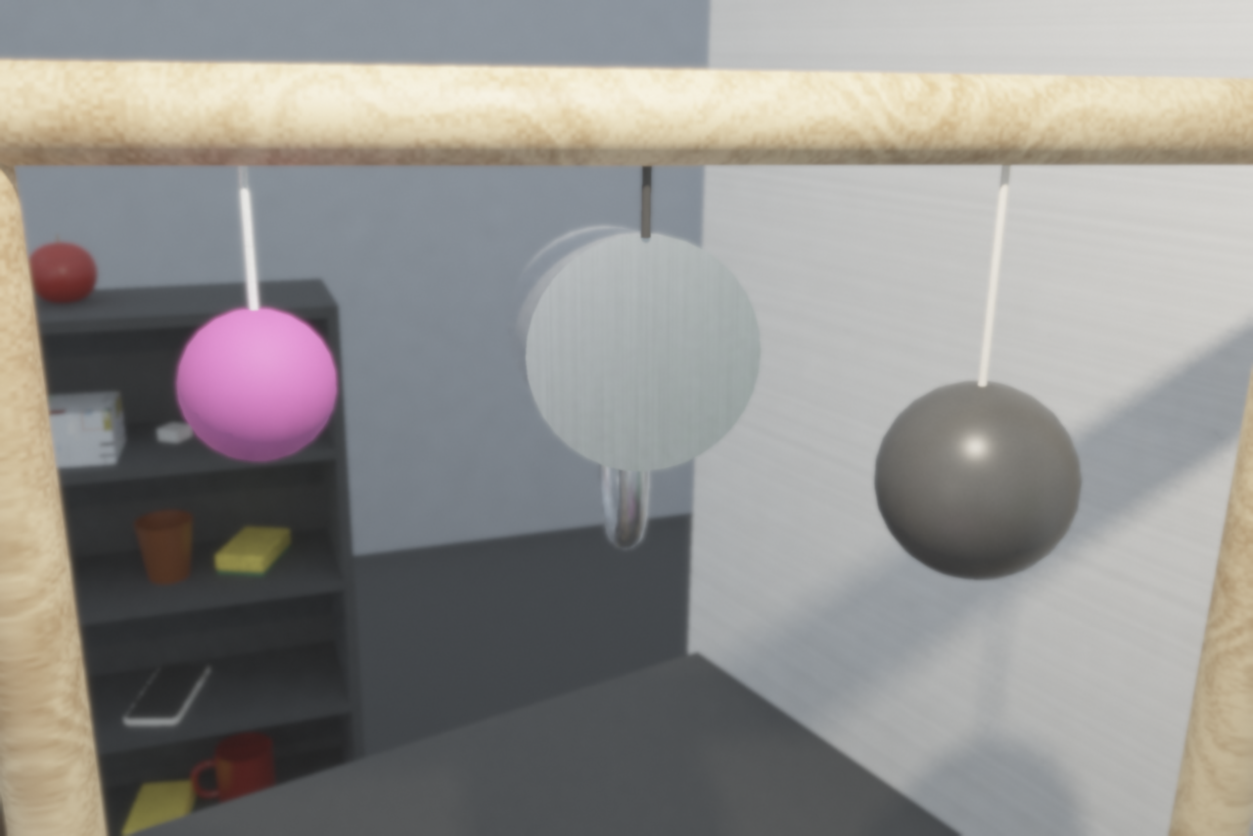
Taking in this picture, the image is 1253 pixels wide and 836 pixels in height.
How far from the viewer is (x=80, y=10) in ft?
8.249

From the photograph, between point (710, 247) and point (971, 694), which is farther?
point (710, 247)

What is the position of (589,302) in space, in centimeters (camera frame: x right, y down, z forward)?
(-1.1, -3.3, 33.7)

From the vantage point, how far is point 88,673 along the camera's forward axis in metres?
1.699

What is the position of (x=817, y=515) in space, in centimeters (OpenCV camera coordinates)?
(12.4, 6.3, 75.6)

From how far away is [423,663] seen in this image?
2543 mm

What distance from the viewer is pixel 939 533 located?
0.358 meters

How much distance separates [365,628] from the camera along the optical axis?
269.0 cm

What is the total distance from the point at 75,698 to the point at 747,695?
0.568 meters

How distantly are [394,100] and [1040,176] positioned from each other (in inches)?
15.14

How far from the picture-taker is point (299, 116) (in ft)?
0.975

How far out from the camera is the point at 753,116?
318 millimetres

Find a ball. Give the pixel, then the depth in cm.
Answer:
(256, 385), 30.7 cm

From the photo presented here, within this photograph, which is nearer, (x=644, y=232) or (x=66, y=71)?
(x=66, y=71)

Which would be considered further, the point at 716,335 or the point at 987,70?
the point at 987,70

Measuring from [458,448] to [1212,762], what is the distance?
275.8 cm

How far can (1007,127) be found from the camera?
0.333 meters

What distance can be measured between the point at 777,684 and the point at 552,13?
237.8 cm
